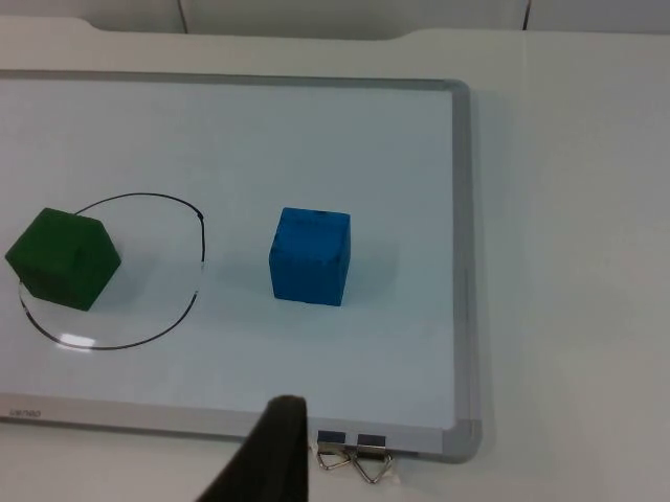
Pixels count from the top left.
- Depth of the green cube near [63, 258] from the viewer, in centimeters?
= 44
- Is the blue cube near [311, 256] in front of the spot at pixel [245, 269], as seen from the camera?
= yes
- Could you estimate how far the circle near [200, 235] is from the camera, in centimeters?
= 52
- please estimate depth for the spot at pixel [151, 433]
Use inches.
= 16
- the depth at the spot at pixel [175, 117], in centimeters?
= 62
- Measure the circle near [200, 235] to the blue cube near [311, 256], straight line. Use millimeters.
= 131
